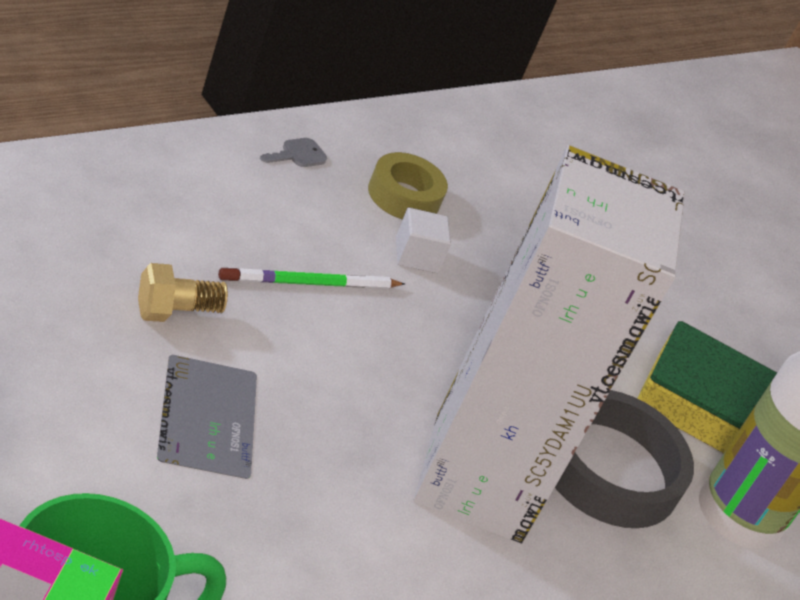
Could you estimate how far the pencil seen at column 307, row 278 is from the camera? It's about 1045 millimeters away.
Could you estimate how far the key seen at column 298, row 153 is from the camera? It's about 1147 millimeters away.
Could you estimate how far the card seen at column 208, row 417 is from the camera? It's about 935 millimeters away.
Could you estimate how far the box seen at column 552, row 342 is from the camera? It's about 847 millimeters away.
Could you estimate how far the spot at column 78, row 528 is from the camera? It's about 758 millimeters away.
Could you estimate how far the spot at column 526, row 397 is from the camera? It's about 873 millimeters away.
Please tell me the depth of the spot at column 423, row 392 as seen from the camera. It's roughly 1010 millimeters from the lens.
